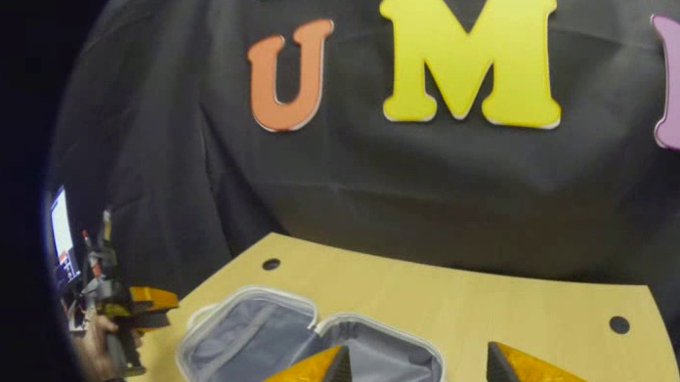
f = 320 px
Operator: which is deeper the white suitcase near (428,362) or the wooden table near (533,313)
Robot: wooden table
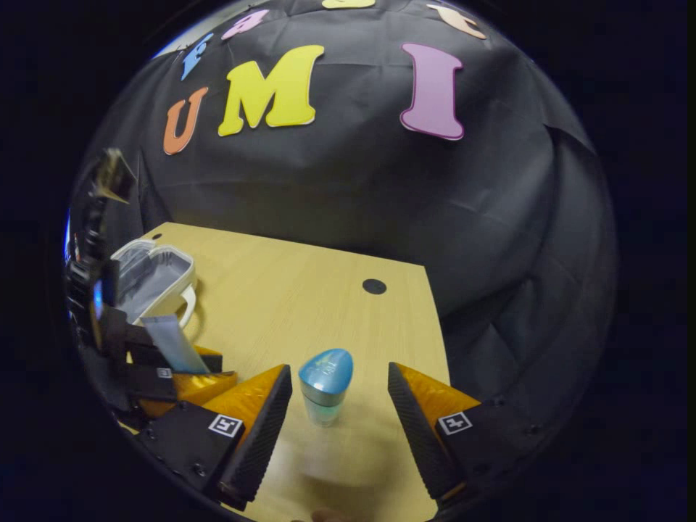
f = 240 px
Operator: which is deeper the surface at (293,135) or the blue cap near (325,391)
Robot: surface at (293,135)
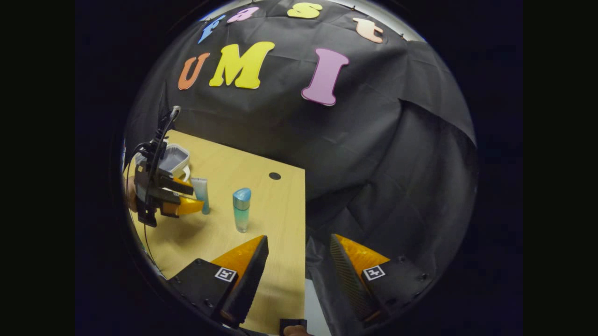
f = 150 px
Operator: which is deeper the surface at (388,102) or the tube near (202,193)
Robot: surface at (388,102)
